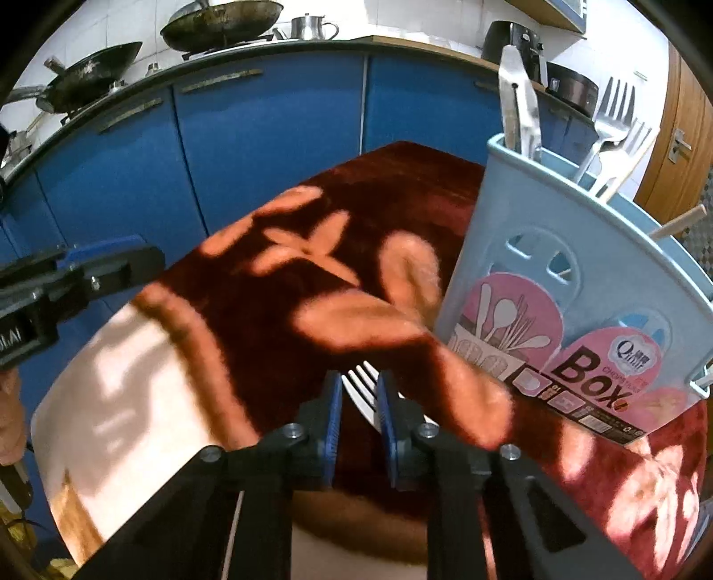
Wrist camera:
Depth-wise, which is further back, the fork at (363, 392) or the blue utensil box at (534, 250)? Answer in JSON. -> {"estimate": "fork"}
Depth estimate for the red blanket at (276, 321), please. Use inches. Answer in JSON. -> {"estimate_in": 6.1}
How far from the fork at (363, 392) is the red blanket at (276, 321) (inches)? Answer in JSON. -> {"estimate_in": 2.6}
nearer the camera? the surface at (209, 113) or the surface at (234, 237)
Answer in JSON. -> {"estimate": "surface at (234, 237)"}
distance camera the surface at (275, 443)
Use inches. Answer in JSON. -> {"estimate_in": 2.8}
